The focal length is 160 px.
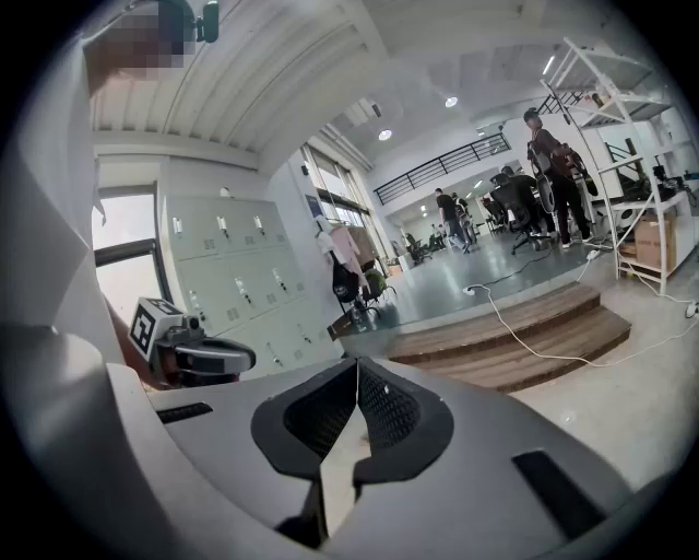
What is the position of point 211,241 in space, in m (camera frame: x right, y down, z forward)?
(-0.852, -0.229, 0.781)

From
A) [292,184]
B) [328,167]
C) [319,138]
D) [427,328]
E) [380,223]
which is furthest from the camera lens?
[380,223]

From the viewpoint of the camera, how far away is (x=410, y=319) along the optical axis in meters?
1.61

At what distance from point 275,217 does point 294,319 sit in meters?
0.86

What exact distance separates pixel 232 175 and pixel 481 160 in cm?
766.8

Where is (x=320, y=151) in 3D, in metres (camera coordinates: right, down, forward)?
(-1.107, -3.999, 4.349)

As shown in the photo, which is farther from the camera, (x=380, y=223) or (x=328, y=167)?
(x=380, y=223)

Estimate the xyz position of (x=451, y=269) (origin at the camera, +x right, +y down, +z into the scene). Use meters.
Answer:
(1.703, -0.185, 2.722)

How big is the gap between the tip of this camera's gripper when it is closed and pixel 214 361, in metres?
0.17

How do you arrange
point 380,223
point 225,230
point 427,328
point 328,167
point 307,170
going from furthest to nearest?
point 380,223 → point 328,167 → point 307,170 → point 427,328 → point 225,230

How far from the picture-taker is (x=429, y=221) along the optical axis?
19.583 feet

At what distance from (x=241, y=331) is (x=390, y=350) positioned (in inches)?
45.30

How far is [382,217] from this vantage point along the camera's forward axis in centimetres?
629.7

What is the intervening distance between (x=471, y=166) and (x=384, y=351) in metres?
7.20

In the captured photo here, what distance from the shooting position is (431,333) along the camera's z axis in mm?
1339

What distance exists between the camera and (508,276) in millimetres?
1368

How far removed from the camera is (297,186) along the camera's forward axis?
2370 mm

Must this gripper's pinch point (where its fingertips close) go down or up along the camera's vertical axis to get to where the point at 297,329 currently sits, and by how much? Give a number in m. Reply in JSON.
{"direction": "down", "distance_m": 0.309}

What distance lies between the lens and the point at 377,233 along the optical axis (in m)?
5.92

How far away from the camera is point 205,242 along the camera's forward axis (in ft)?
2.46

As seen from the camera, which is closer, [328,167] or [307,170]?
[307,170]

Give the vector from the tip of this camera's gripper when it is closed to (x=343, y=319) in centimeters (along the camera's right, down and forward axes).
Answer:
(-17.0, 50.8, 217.8)

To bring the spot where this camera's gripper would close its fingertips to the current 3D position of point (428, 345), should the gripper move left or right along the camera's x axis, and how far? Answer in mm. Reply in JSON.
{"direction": "right", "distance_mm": 582}

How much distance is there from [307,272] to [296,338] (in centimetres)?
105.0

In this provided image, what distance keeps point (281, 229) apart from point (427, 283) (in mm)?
2262

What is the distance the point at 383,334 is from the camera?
5.422ft

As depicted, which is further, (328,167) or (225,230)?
(328,167)
